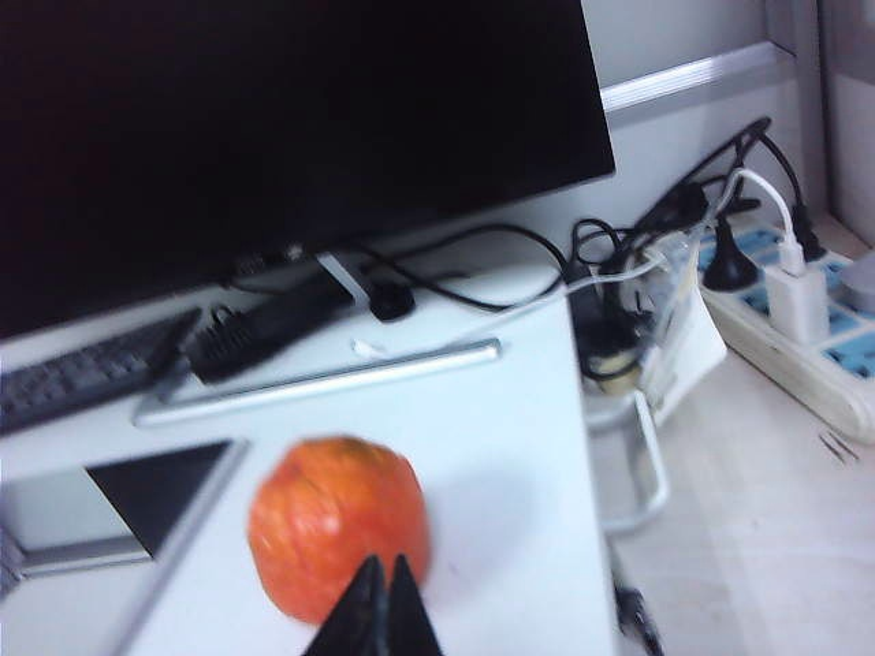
the power strip at pixel (827,375) depth (from camera): 34 centimetres.
gripper lateral delta to the power strip at pixel (827,375): Right by 22 centimetres.
